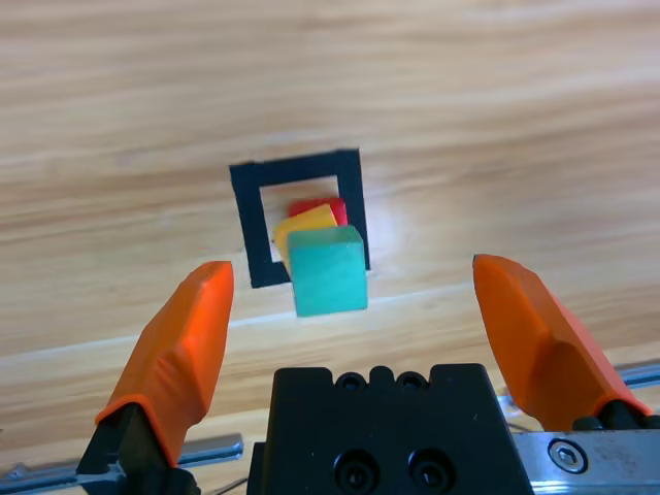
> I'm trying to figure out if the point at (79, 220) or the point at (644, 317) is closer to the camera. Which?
the point at (79, 220)
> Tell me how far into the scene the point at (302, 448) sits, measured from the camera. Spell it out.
sixty-six millimetres
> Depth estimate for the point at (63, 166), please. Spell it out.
three hundred five millimetres
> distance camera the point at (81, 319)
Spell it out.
three hundred thirty-eight millimetres
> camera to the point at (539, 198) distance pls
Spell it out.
three hundred forty-seven millimetres
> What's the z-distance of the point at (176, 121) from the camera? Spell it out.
three hundred four millimetres
